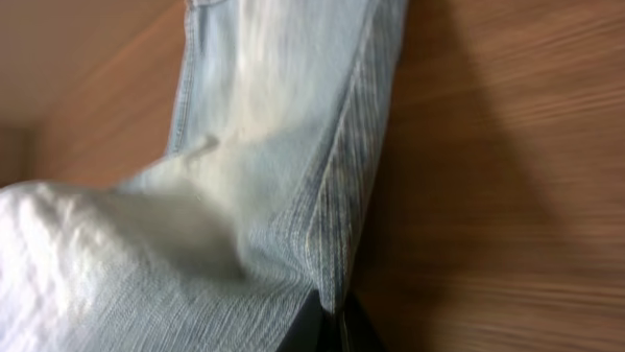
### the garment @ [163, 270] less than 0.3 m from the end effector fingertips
yes

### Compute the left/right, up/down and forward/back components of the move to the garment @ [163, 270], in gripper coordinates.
left 0.091 m, down 0.048 m, forward 0.073 m

